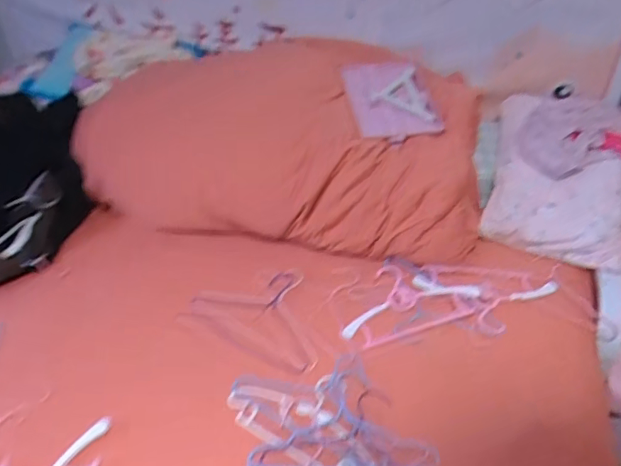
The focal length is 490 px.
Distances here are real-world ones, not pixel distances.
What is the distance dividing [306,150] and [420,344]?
462mm

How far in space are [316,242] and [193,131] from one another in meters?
0.43

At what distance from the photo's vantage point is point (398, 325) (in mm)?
956

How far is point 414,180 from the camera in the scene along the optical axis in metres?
1.06

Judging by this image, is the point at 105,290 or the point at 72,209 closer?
the point at 105,290

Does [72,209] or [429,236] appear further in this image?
[72,209]

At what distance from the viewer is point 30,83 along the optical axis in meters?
1.83

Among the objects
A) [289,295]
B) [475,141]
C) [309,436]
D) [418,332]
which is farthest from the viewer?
[475,141]

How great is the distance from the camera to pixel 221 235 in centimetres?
120.3

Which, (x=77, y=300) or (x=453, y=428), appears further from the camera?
(x=77, y=300)

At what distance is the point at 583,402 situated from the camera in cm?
88.3

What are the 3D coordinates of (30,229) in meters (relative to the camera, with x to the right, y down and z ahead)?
(-0.651, -0.009, 1.177)

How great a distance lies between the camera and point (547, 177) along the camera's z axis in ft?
3.61

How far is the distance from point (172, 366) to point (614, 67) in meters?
1.26

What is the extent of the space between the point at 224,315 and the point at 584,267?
78.8 cm

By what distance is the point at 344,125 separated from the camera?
116.7 centimetres

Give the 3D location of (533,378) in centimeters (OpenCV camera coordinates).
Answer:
(41.0, 26.7, 89.5)

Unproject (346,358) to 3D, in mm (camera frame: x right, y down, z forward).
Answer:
(68, 235, 924)

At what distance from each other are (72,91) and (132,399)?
3.983 ft

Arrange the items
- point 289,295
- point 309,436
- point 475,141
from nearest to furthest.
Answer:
point 309,436
point 289,295
point 475,141

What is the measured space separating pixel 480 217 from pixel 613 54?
574 mm

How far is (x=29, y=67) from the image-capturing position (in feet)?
6.91

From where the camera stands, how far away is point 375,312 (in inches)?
39.11
